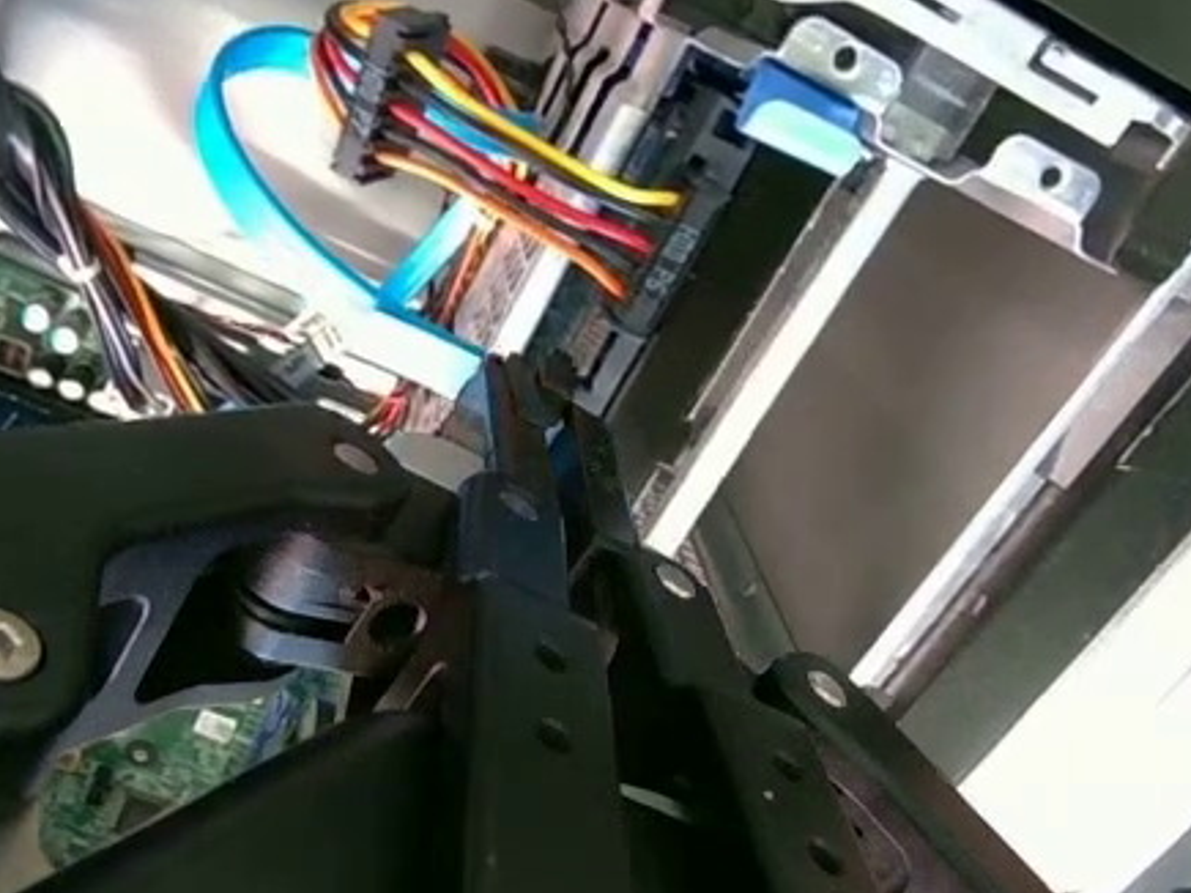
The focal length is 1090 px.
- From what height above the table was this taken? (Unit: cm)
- The camera is at 31.8 cm.
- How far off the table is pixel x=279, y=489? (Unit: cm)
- Its height is 22.7 cm.
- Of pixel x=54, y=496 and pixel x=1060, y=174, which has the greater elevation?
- It's pixel x=54, y=496.
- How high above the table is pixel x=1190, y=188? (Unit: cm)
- It's 17.0 cm up.
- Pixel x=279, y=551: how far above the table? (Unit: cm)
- Its height is 22.7 cm.
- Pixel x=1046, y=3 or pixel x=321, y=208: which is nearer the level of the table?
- Pixel x=321, y=208 is lower.
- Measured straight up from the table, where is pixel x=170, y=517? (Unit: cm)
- It's 23.7 cm up.
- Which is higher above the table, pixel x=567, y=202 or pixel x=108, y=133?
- It's pixel x=567, y=202.
